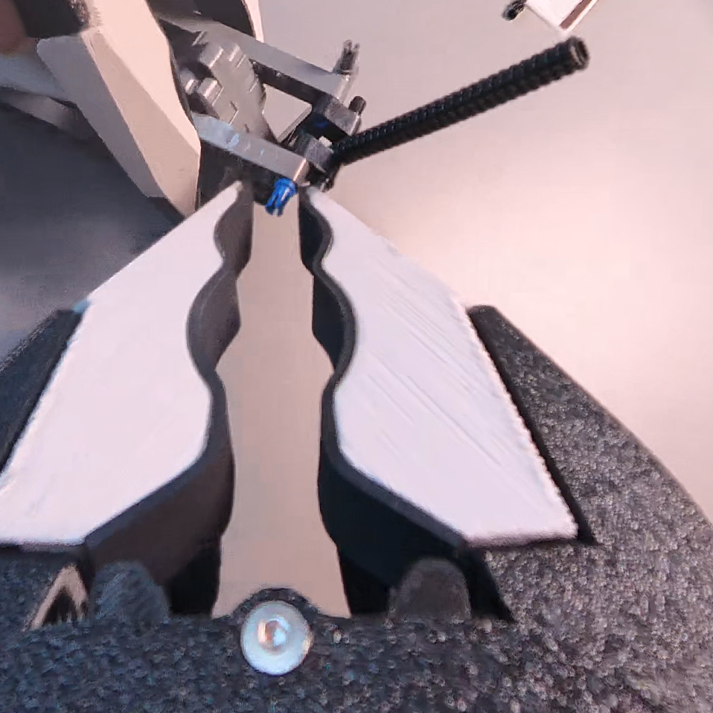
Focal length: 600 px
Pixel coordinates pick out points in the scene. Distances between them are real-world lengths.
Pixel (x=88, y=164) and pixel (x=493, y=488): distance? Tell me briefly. Close to 16.7 cm.
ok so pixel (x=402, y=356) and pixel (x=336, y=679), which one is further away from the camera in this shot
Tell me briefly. Pixel (x=402, y=356) is more distant.
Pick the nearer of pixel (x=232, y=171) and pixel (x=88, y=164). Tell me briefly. The nearer one is pixel (x=232, y=171).
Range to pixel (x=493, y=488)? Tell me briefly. It's 7.5 cm away.
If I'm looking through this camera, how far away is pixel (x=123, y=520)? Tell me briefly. The depth is 6.6 cm.
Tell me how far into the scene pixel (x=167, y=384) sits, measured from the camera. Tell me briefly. Approximately 8.1 cm.
